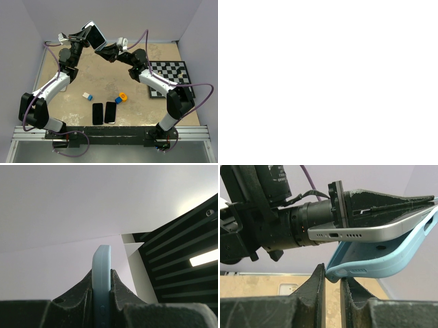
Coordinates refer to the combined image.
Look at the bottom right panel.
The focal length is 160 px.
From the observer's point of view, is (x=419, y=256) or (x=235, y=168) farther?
(x=419, y=256)

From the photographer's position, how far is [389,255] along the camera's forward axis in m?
0.080

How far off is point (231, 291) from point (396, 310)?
664 millimetres

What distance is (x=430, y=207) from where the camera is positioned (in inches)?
4.30

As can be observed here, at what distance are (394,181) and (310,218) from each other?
1.976 ft

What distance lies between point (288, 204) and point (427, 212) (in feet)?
0.537

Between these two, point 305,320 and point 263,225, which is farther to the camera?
point 263,225

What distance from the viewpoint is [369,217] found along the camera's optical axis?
161 millimetres

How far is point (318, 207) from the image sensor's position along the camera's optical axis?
0.194 meters

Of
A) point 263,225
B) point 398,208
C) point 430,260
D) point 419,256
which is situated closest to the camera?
point 398,208

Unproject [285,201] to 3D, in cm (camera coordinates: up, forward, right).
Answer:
(5.7, 20.8, -5.5)

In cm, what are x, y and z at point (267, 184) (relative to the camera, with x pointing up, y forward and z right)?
(7.0, 18.4, -6.9)

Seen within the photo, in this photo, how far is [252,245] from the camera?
21.8cm

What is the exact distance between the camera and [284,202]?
20.8 cm

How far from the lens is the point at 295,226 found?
0.199 metres

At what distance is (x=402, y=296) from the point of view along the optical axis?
667 mm

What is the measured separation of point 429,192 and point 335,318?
1.836 ft

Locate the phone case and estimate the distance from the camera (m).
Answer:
(387, 259), 0.079 m
